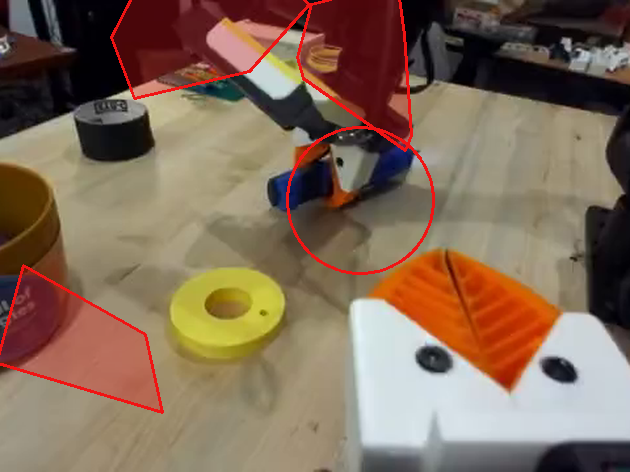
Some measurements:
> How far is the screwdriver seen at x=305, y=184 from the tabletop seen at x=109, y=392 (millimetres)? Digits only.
260
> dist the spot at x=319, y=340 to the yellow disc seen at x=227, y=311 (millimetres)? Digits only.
78
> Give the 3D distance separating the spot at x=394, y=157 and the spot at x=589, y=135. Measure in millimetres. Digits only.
411
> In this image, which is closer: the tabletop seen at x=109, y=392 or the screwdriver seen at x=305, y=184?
tabletop
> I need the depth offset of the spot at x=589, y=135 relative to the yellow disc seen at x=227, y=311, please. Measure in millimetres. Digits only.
374
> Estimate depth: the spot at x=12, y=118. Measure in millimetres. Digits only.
2746
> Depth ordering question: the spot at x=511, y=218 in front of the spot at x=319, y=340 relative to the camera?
No.
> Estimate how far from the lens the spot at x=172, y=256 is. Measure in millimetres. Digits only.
444
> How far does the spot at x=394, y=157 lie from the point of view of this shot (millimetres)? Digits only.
556
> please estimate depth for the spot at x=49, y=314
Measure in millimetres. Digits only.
340
